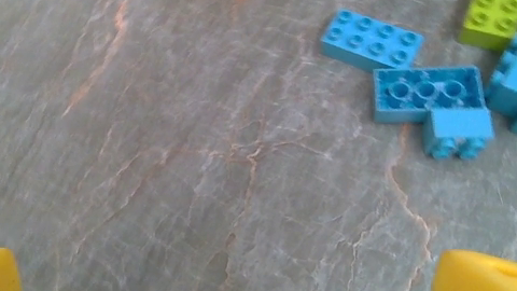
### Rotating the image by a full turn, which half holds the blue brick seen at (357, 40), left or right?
Right.

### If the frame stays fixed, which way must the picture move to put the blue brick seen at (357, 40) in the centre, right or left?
Left.

